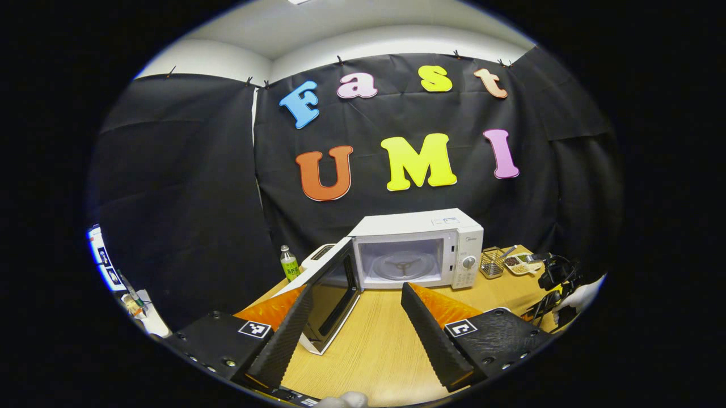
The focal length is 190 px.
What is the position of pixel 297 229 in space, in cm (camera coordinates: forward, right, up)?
(88.9, -32.8, -13.5)

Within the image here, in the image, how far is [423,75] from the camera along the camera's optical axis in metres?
0.69

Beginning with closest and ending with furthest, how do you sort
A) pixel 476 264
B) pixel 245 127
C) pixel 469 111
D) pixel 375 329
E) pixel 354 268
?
pixel 375 329 < pixel 476 264 < pixel 354 268 < pixel 469 111 < pixel 245 127

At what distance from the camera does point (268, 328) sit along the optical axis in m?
0.06

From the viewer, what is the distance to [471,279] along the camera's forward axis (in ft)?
1.40

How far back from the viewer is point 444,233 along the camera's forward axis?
44.8 centimetres

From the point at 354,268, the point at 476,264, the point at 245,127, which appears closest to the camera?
the point at 476,264

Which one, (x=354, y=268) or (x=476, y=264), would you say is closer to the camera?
(x=476, y=264)

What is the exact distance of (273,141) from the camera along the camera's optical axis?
0.87 m

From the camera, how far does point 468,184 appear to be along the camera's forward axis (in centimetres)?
73.4

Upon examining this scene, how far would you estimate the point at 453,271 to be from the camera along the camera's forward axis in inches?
18.10

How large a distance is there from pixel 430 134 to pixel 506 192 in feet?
1.65

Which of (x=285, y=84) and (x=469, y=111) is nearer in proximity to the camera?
(x=469, y=111)

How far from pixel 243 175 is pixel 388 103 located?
85.8 centimetres

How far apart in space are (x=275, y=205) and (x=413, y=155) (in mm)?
750

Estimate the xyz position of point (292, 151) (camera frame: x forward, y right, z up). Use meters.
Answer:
(0.862, -0.356, 0.329)

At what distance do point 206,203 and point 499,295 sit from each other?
1208mm

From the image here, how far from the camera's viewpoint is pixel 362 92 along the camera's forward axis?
775mm

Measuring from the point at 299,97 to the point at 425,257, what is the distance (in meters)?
1.12

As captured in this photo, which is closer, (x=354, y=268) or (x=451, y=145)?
(x=354, y=268)

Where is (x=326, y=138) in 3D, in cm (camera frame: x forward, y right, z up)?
(83.7, -17.3, 38.8)

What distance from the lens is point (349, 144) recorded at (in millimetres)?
828

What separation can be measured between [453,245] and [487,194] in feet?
1.53
